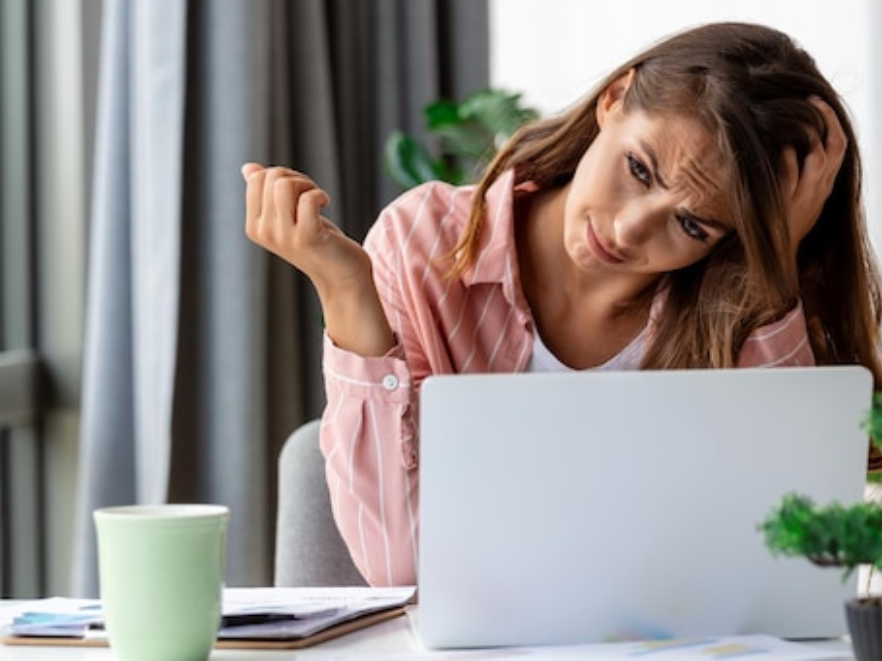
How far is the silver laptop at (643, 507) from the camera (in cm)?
198.0
